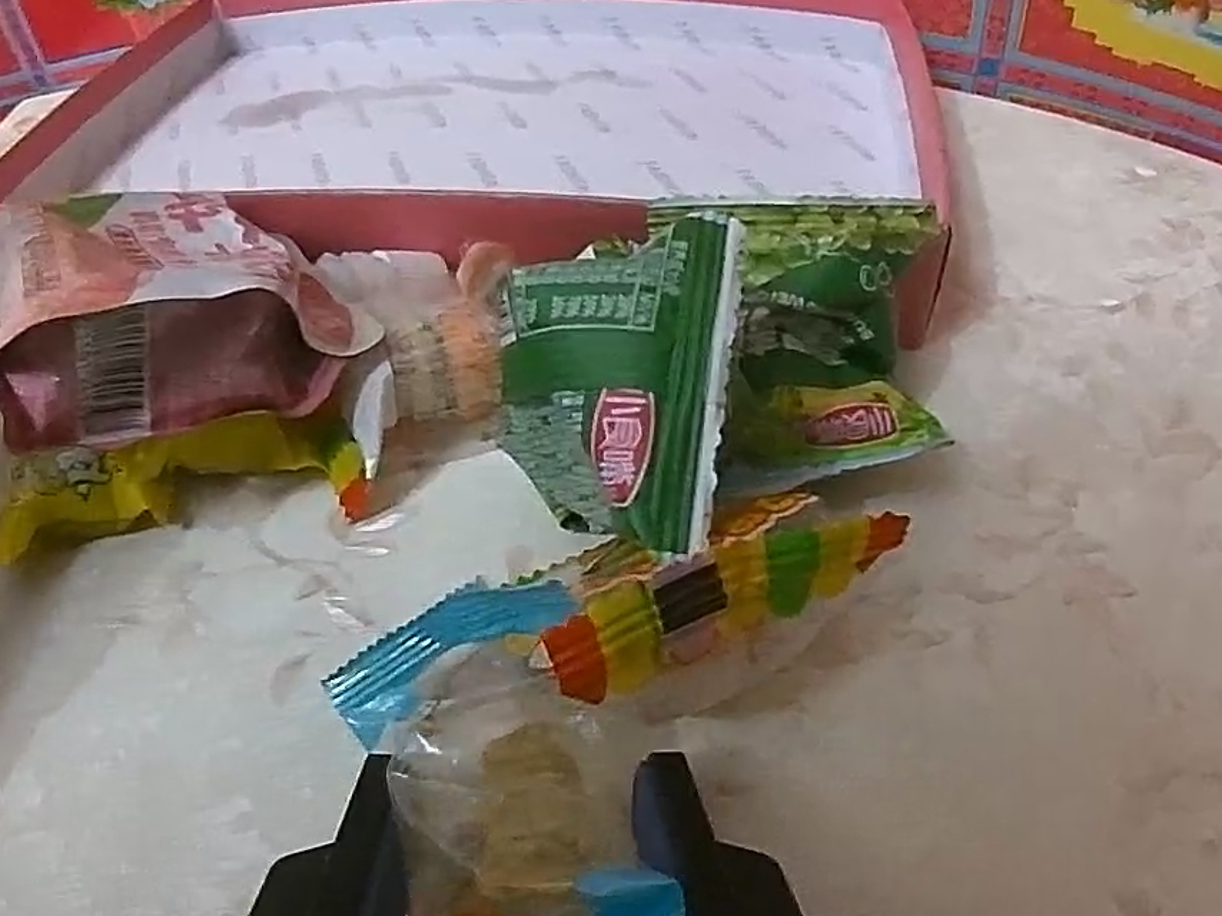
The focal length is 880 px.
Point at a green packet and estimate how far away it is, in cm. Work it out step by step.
Pixel: (618, 351)
Edge pixels: (591, 529), (627, 251)
Apparent span = sqrt((627 - 591)^2 + (529 - 251)^2) = 280 px
Physical span: about 4.1 cm
Depth = focal length * physical span / apparent span = 880 * 4.1 / 280 = 12.9 cm
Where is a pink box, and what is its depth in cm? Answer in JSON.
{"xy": [524, 105], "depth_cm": 26.4}
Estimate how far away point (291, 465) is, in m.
0.172
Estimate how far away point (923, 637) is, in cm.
14.1
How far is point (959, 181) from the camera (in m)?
0.227
